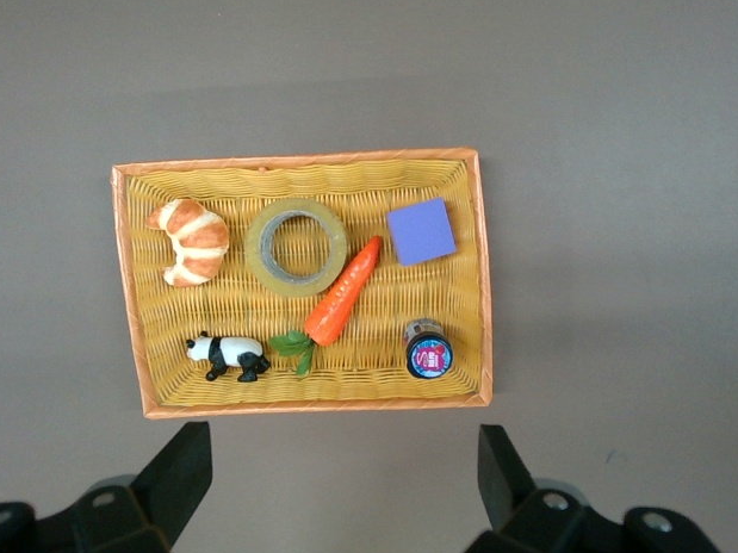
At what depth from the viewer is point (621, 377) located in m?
0.572

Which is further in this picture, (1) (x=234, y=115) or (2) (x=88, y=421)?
(2) (x=88, y=421)

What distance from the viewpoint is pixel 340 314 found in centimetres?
53.0

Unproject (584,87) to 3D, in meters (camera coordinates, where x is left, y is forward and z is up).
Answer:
(-0.254, 0.537, 0.222)

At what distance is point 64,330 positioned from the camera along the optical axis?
22.64 inches

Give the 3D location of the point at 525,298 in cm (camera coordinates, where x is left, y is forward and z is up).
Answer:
(-19.1, 56.4, -2.7)

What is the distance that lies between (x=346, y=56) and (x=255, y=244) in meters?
0.244

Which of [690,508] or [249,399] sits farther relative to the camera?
[690,508]

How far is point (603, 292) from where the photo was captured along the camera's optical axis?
56.2cm

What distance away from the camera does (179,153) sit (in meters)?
0.552

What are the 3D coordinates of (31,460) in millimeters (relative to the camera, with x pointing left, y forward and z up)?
(434, 593, -237)

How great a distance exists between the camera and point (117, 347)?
577 mm

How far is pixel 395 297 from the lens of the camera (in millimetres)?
558

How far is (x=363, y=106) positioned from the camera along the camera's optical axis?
0.544m

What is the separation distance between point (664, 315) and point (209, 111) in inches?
23.87

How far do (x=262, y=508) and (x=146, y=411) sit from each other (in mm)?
204

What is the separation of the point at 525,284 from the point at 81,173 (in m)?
0.553

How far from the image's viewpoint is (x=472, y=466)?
587 millimetres

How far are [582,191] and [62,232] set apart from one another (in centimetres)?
63.2

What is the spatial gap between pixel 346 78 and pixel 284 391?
0.373 m

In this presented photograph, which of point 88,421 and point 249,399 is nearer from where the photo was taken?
point 249,399
